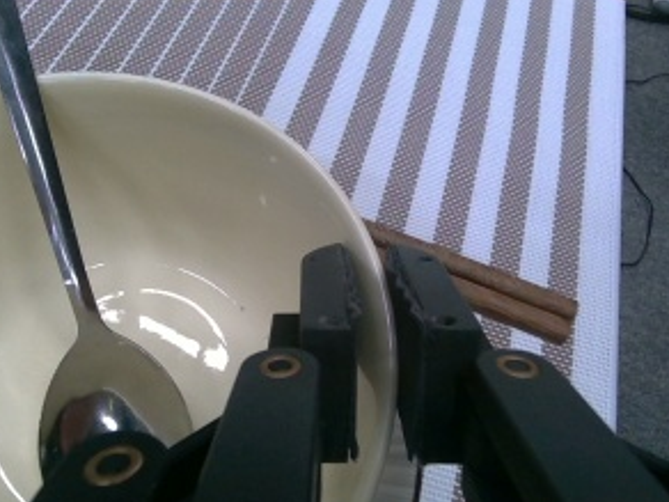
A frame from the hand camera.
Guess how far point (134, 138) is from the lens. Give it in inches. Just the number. 5
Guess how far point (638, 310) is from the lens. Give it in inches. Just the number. 37
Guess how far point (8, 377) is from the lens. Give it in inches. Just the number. 5
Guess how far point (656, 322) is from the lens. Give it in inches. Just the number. 36
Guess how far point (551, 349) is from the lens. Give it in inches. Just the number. 7
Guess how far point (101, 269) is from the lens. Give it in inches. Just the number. 6
